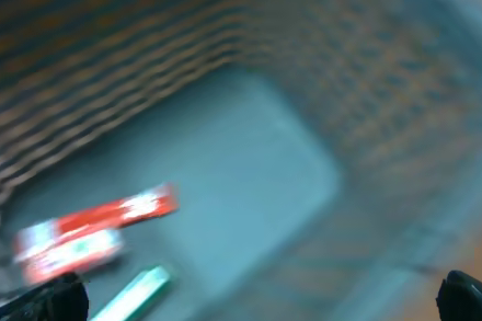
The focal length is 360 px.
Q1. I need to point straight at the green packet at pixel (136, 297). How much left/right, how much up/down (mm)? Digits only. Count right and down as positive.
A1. -136, +219

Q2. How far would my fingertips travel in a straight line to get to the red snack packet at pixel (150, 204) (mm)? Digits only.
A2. 340

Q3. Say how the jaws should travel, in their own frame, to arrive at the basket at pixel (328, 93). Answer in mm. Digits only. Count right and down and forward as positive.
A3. +71, +32, +326

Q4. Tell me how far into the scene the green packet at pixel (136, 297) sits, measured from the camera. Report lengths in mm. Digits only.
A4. 376

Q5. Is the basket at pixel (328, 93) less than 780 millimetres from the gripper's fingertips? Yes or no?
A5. Yes

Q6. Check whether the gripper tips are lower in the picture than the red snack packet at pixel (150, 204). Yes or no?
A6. Yes

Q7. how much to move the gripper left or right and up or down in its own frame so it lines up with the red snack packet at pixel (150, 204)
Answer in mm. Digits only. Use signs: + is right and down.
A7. -131, +147

